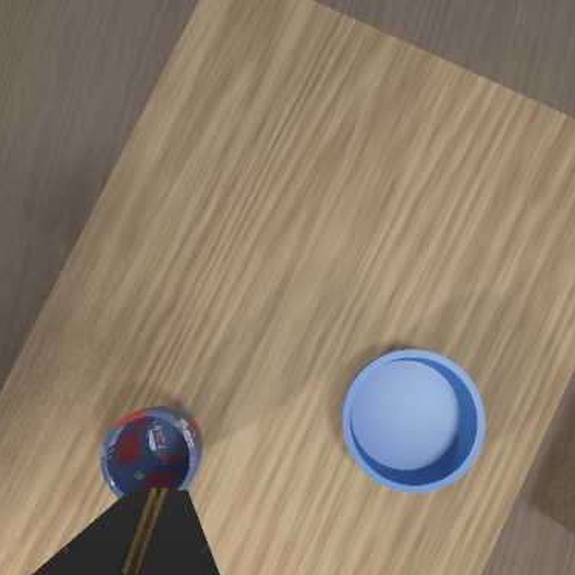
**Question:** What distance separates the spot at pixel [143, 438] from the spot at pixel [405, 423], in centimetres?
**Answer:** 15.9

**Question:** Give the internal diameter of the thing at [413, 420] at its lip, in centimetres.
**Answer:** 7.3

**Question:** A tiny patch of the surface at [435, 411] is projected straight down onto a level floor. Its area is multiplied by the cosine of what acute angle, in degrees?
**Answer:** 0

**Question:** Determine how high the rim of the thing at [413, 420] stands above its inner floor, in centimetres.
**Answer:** 2.4

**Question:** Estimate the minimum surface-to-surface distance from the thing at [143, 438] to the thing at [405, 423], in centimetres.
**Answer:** 8.0

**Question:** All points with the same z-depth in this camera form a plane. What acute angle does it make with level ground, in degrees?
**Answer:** 5

